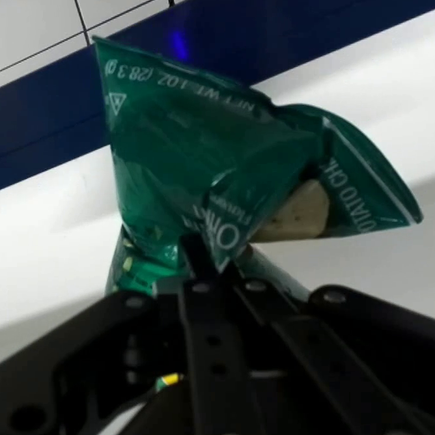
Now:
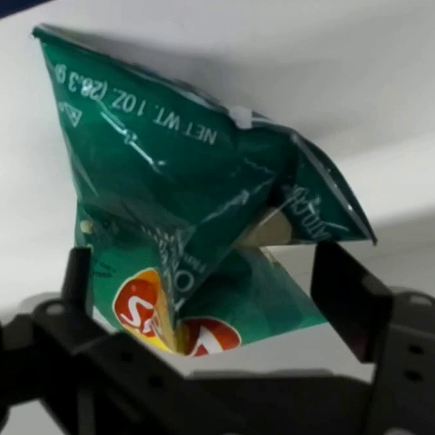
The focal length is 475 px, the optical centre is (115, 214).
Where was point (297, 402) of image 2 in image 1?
on the gripper
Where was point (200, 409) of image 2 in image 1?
on the gripper
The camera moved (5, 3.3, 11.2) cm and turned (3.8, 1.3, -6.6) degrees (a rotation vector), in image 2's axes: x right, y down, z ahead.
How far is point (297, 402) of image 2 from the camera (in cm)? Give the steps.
In image 1: it moves with the camera, so can't triangulate
Estimated depth ~ 8.7 cm
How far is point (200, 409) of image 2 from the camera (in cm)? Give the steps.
In image 1: it moves with the camera, so can't triangulate
Estimated depth ~ 7.7 cm
